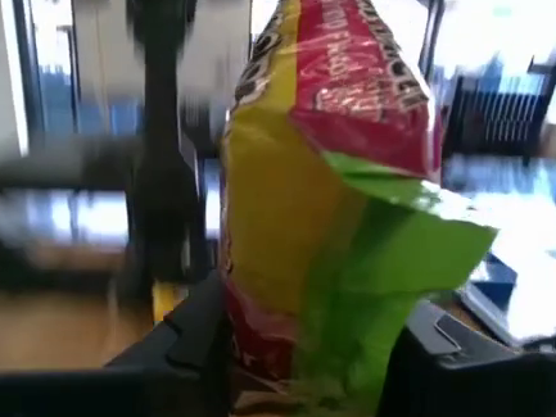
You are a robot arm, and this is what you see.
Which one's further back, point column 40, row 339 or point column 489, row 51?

Point column 489, row 51.

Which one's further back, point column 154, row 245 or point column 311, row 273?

Point column 154, row 245.

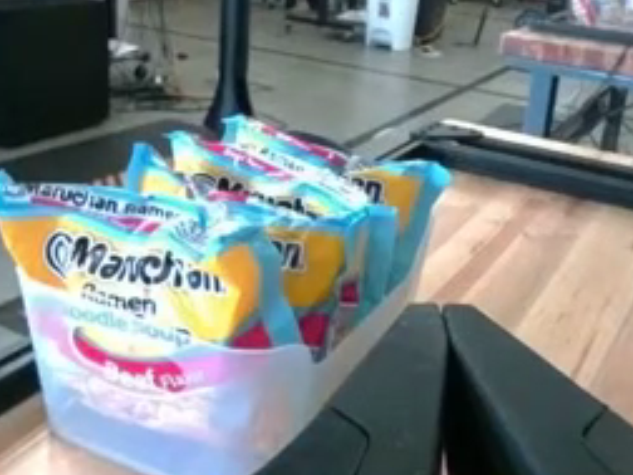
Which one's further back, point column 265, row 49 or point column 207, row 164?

Point column 265, row 49.

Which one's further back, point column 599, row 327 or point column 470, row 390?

Point column 599, row 327.

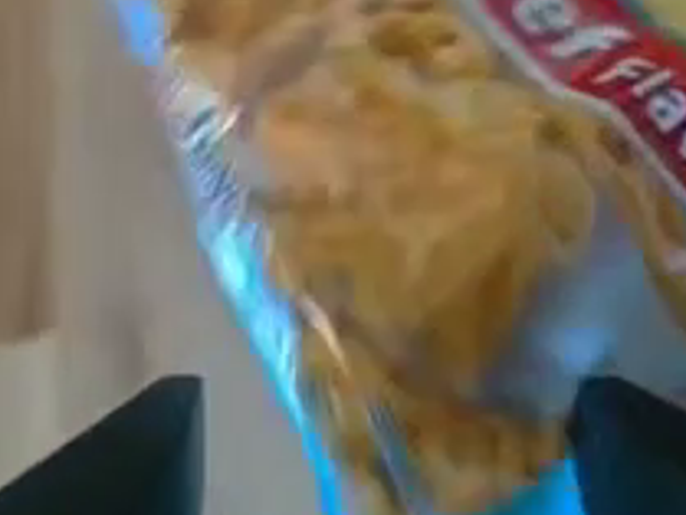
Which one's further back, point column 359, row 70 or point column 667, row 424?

Point column 359, row 70.

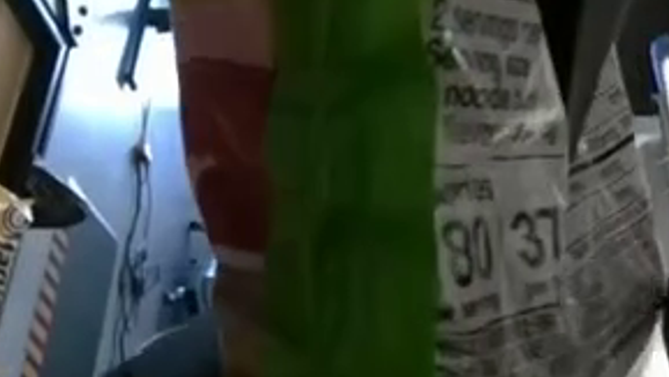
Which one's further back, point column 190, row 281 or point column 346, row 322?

Point column 190, row 281.

